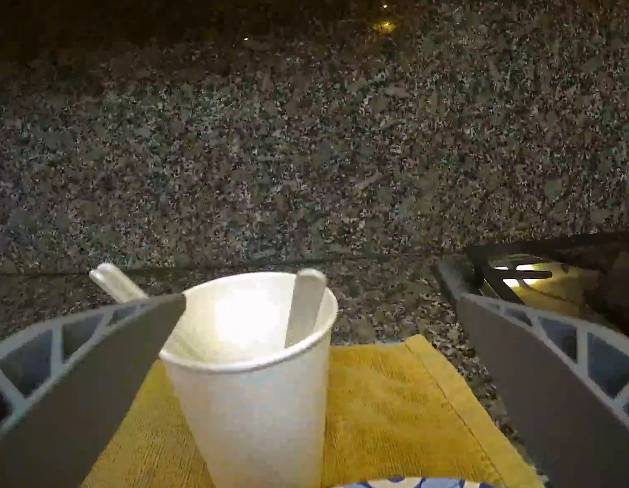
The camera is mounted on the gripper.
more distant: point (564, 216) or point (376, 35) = point (564, 216)
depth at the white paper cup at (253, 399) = 6.7 inches
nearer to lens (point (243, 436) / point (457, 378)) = point (243, 436)
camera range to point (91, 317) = 3.4 inches
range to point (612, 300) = 13.3 inches
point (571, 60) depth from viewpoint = 18.2 inches
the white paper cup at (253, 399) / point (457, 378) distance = 7.2 inches
